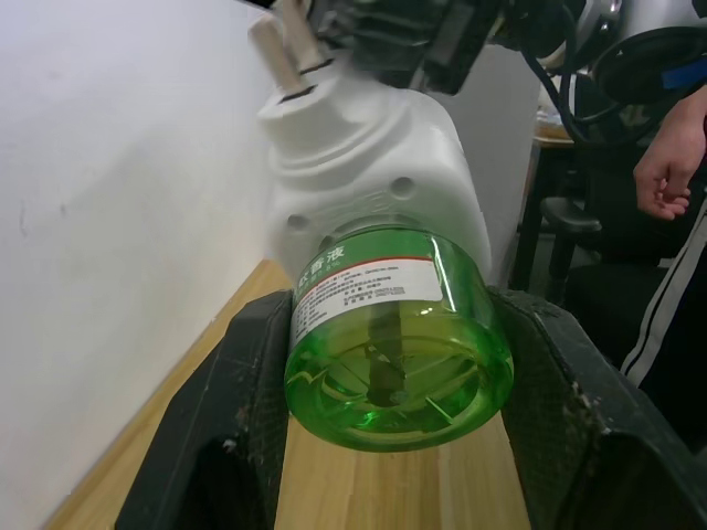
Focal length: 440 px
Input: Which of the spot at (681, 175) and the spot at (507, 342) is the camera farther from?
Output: the spot at (681, 175)
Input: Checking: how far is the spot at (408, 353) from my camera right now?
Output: approximately 7.1cm
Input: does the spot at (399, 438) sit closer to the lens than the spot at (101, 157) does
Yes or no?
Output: yes
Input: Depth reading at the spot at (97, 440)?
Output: approximately 29.7cm
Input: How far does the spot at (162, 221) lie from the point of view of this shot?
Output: approximately 35.5cm
